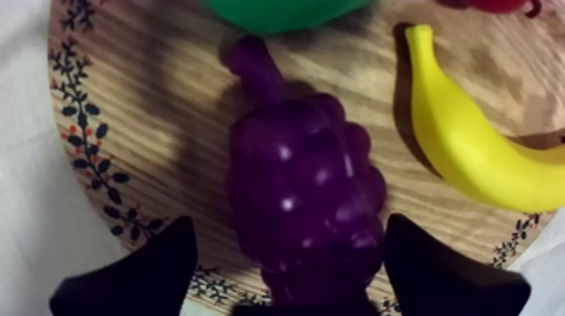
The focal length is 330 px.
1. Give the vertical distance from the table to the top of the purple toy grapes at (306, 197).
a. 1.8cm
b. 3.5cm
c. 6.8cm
c
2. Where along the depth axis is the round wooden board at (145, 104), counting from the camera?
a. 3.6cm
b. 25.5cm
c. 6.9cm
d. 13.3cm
d
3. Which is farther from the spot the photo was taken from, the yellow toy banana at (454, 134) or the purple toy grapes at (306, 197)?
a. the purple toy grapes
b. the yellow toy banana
b
